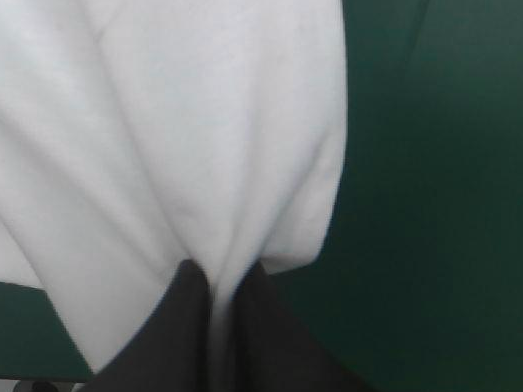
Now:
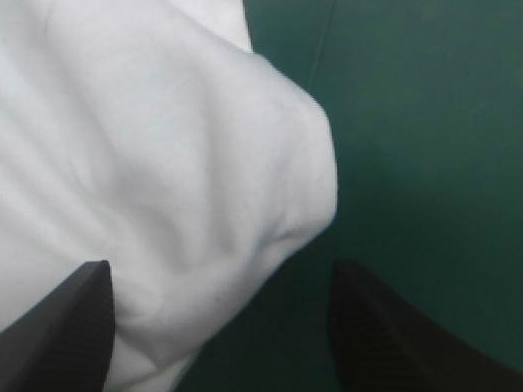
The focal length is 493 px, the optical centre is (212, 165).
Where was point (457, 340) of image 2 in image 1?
on the gripper
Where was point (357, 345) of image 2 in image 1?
on the gripper
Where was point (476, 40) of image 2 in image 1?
out of view
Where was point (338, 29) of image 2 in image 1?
out of view
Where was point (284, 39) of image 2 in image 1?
out of view
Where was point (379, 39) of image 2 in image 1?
out of view
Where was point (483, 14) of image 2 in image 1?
out of view
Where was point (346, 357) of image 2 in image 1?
on the gripper
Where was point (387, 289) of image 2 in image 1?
on the gripper
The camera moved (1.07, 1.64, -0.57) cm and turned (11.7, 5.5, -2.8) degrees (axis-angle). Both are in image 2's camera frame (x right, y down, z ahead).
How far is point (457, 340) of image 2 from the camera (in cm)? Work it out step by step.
In image 1: it moves with the camera, so can't triangulate
Estimated depth ≈ 8.3 cm
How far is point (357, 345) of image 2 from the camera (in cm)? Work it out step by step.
In image 1: it moves with the camera, so can't triangulate
Estimated depth ≈ 10.1 cm
